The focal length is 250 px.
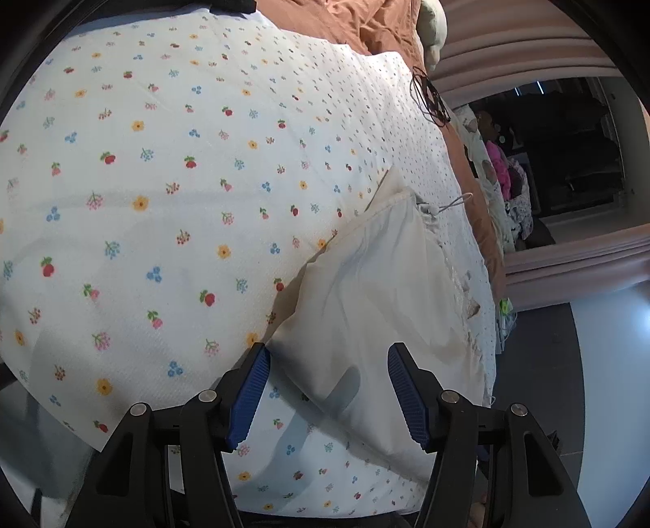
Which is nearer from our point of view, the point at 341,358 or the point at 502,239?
the point at 341,358

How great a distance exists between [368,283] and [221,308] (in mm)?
109

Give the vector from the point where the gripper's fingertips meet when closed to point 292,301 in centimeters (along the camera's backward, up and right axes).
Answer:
(-1.3, 2.4, -1.9)

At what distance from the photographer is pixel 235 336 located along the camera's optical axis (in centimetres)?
11.2

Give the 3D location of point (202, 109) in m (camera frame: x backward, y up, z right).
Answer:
(-0.108, 0.103, -0.073)

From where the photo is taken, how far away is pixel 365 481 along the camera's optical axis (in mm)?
159

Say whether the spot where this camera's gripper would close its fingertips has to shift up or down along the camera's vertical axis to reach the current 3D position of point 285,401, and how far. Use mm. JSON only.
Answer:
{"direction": "down", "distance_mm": 31}

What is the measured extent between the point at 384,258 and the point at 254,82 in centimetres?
18.2

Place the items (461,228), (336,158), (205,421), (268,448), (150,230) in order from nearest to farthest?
(205,421)
(150,230)
(268,448)
(336,158)
(461,228)

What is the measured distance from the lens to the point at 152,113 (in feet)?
0.275

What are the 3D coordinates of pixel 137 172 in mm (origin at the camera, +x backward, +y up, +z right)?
(-80, 50, -85)

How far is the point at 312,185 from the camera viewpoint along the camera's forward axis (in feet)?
0.569

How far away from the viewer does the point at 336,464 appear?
144mm

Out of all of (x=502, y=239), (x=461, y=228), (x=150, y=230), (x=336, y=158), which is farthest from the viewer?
(x=502, y=239)

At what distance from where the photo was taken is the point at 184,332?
93 mm

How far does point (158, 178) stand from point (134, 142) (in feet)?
0.083

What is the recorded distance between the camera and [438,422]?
6.6cm

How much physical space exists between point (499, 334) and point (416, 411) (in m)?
1.989

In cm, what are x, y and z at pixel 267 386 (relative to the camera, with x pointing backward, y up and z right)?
(-11.9, -5.4, -3.0)

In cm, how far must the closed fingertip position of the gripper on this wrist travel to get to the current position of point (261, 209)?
8.5

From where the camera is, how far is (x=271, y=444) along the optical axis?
0.113 meters

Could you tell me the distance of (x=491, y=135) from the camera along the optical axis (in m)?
1.373

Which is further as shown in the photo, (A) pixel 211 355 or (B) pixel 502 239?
(B) pixel 502 239

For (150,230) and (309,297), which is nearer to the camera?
(150,230)

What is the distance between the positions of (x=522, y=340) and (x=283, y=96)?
230.2cm

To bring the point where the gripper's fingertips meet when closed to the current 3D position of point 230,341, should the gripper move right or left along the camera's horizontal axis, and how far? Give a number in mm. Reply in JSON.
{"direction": "left", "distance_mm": 45}

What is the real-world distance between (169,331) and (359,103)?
37.8 cm
